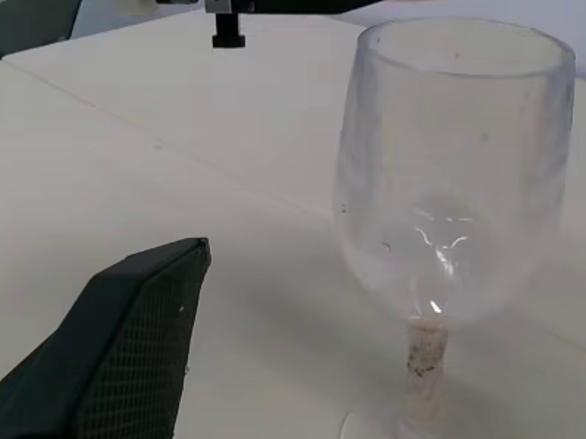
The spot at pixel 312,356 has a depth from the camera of 0.286 m.
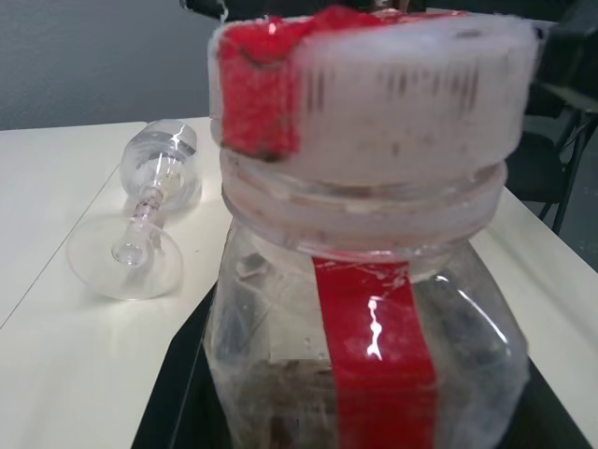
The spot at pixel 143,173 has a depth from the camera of 0.341 m.
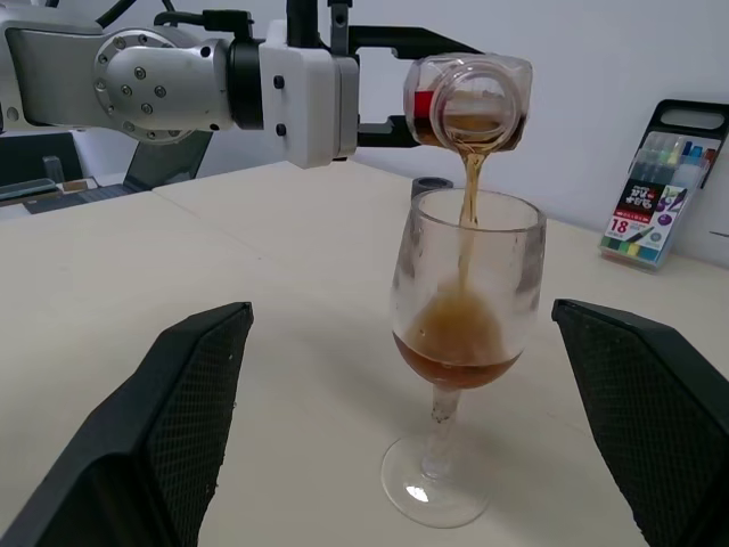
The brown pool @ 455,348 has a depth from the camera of 0.211 m.
